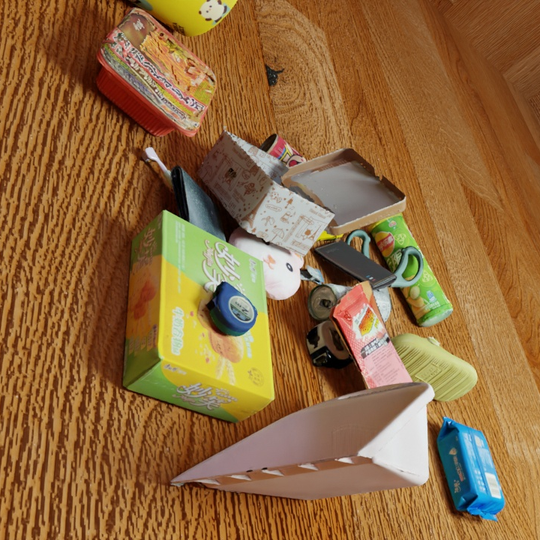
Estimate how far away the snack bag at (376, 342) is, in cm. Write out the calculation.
Endpoints: (354, 286), (397, 384)
Actual span ≈ 15.5 cm
Apparent span = √((397 − 354)² + (384 − 286)²) = 107 px
Focal length ≈ 690 px
Depth = focal length × actual span ÷ apparent span = 690 × 15.5 ÷ 107 = 100.0 cm
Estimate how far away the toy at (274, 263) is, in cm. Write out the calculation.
Endpoints: (228, 241), (300, 275)
Actual span ≈ 11.5 cm
Apparent span = √((300 − 228)² + (275 − 241)²) = 80 px
Depth = focal length × actual span ÷ apparent span = 690 × 11.5 ÷ 80 = 99.2 cm
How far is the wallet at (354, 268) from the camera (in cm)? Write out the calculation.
Endpoints: (324, 244), (389, 285)
Actual span ≈ 12.8 cm
Apparent span = √((389 − 324)² + (285 − 244)²) = 77 px
Depth = focal length × actual span ÷ apparent span = 690 × 12.8 ÷ 77 = 114.7 cm
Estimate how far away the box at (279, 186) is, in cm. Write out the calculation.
Endpoints: (198, 174), (405, 203)
Actual span ≈ 30.5 cm
Apparent span = √((405 − 198)² + (203 − 174)²) = 209 px
Depth = focal length × actual span ÷ apparent span = 690 × 30.5 ÷ 209 = 100.7 cm
